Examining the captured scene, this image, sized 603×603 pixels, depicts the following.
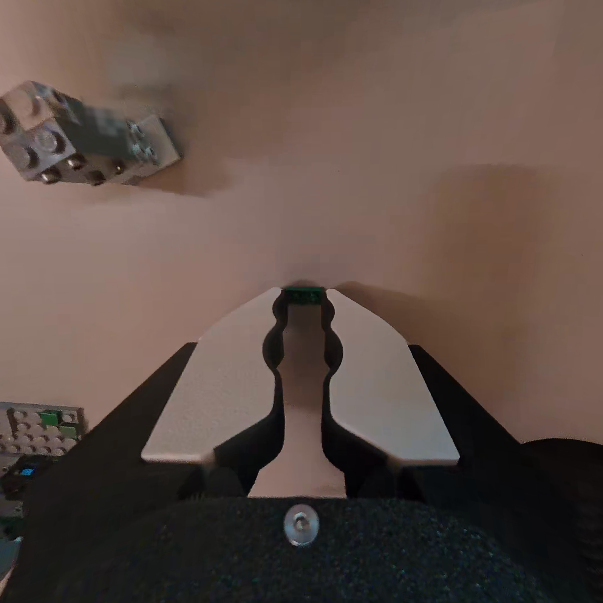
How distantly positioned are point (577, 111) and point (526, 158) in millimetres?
23

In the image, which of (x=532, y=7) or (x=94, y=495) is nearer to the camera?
(x=94, y=495)

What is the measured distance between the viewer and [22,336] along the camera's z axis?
152 mm

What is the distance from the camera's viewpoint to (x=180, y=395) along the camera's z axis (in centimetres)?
7.6

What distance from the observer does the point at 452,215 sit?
13.6cm

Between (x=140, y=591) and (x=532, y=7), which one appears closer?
(x=140, y=591)

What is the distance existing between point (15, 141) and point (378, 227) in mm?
120

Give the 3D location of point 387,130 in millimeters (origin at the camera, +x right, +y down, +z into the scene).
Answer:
(35, -68, 125)

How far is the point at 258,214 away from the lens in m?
0.135

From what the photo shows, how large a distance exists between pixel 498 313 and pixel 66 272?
8.18 inches

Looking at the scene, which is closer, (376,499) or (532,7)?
(376,499)

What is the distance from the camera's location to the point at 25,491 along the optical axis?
15.9cm

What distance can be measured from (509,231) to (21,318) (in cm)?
23.3

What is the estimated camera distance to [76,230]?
13.6 centimetres

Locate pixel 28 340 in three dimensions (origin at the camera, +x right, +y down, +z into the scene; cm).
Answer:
(-13.4, 2.0, 15.3)

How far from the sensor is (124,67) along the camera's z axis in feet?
0.386

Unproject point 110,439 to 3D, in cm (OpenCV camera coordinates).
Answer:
(-4.1, 3.0, 6.5)

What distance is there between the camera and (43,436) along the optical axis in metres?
0.167

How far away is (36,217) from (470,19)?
0.615ft

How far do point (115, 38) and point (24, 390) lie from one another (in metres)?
0.169

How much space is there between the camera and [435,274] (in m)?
0.144
